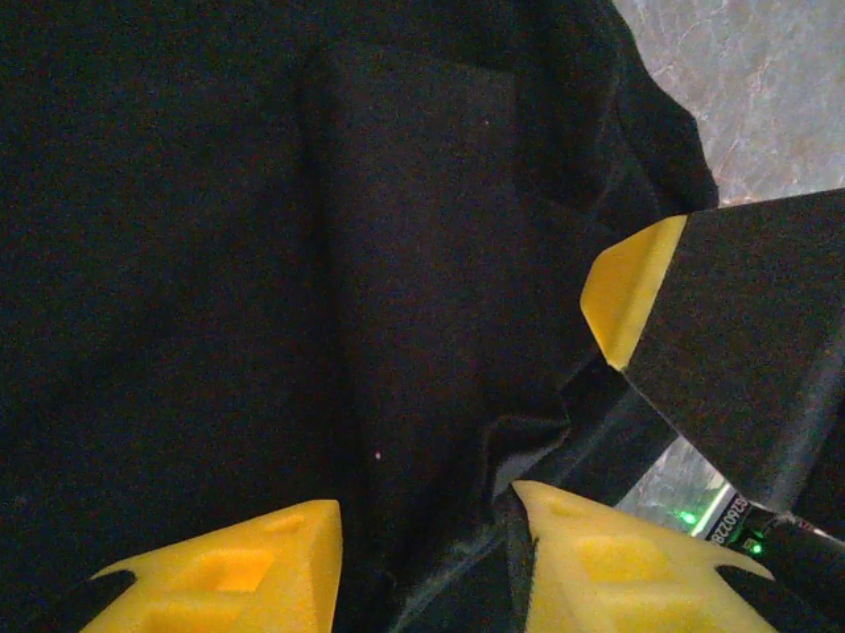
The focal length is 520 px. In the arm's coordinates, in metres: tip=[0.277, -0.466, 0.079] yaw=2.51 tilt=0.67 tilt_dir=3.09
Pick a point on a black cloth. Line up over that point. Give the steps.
Black cloth: at (306, 231)
Spot straight below the gripper: (312, 430)
Gap right in the picture: about 0.001 m
Gap up in the picture: about 0.053 m
Picture right, in the arm's axes = (cos(yaw), sin(yaw)) = (cos(2.51), sin(2.51)) = (-0.807, 0.590)
Picture up, in the arm's axes = (-sin(yaw), cos(yaw)) = (-0.590, -0.807)
Move = gap right * picture right + gap up * picture up = 0.001 * (-0.807, 0.590) + 0.053 * (-0.590, -0.807) = (-0.032, -0.042) m
New position = tip + move = (0.277, -0.466) + (-0.032, -0.042) = (0.245, -0.508) m
Distance to move = sqrt((-0.032)^2 + (-0.042)^2) = 0.053 m
Already lined up (within 0.02 m)? 0.053 >= 0.02, so no
